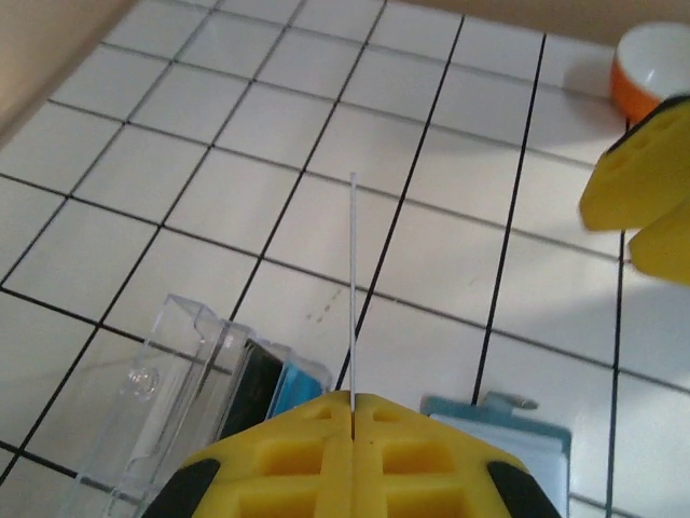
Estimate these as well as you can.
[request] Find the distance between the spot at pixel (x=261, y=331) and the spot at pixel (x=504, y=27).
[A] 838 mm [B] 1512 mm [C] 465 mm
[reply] [C] 465 mm
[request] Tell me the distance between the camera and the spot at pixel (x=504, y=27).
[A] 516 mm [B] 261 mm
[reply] [A] 516 mm
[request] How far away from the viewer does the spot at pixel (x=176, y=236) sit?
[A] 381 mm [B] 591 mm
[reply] [A] 381 mm
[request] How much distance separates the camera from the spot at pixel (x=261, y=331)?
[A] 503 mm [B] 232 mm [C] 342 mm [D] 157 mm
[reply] [C] 342 mm
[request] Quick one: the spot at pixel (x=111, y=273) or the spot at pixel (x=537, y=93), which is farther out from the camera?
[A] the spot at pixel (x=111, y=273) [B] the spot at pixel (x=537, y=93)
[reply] [B] the spot at pixel (x=537, y=93)
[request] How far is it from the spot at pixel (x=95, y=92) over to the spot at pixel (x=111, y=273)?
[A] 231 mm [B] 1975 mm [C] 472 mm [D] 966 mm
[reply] [A] 231 mm
